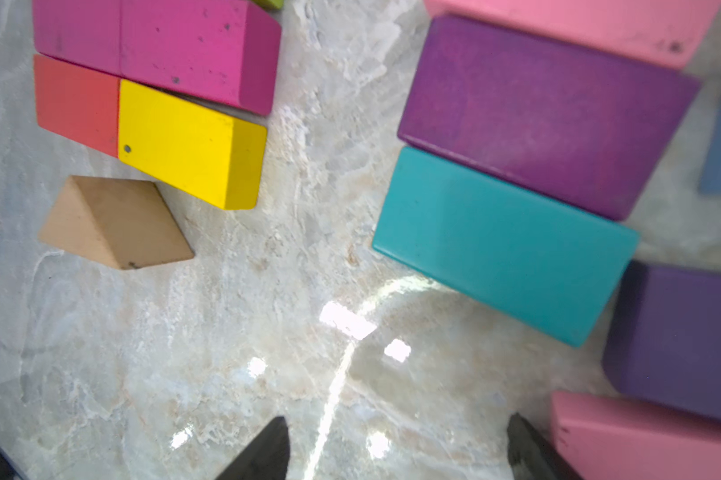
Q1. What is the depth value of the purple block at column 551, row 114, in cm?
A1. It's about 7.0 cm away.

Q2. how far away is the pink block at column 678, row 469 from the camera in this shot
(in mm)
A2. The pink block at column 678, row 469 sits about 71 mm away.

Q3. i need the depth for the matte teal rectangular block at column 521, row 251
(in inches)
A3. The matte teal rectangular block at column 521, row 251 sits about 3.0 in away.

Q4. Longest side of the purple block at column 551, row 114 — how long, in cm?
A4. It's 5.9 cm long.

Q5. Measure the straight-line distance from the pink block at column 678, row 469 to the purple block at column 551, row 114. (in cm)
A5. Around 8.4 cm, point to point.

